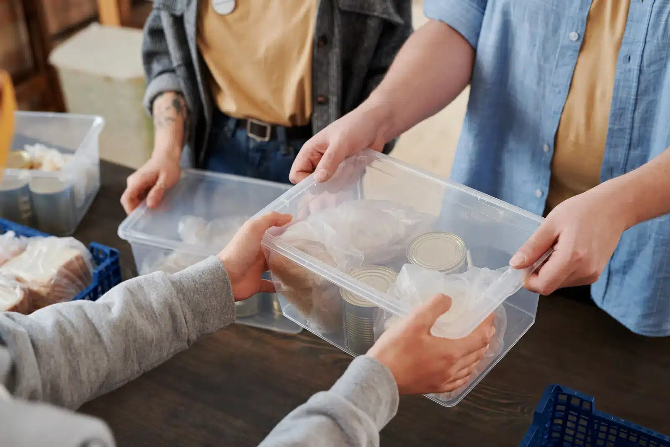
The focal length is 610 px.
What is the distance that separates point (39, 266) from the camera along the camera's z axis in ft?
3.35

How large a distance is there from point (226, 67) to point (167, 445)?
0.83 m

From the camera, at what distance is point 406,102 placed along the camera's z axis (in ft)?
3.60

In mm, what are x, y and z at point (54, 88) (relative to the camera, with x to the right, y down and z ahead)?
(-1330, -642, 2871)

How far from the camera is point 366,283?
0.78 meters

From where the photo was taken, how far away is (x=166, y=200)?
1.24 metres

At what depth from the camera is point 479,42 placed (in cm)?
112

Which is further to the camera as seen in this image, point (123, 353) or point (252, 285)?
point (252, 285)

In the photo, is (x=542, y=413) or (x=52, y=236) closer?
(x=542, y=413)

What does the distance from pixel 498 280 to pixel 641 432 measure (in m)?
0.28

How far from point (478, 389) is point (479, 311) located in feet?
0.86

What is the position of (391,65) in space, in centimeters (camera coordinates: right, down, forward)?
(11, -32, 122)

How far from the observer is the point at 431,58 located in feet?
3.66

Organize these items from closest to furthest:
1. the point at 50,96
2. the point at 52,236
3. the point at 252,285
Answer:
the point at 252,285 < the point at 52,236 < the point at 50,96

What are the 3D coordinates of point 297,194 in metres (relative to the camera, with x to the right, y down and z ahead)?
(-0.06, -0.04, 0.91)

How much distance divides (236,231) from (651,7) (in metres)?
0.78

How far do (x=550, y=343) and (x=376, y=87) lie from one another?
0.66 m

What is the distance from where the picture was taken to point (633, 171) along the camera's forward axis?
854mm

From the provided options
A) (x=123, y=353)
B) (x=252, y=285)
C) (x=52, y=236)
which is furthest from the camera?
(x=52, y=236)

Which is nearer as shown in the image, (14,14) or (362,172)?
(362,172)

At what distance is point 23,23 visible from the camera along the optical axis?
2.69 m

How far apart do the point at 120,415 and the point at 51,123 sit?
81 centimetres

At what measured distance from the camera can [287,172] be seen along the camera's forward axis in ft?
4.83
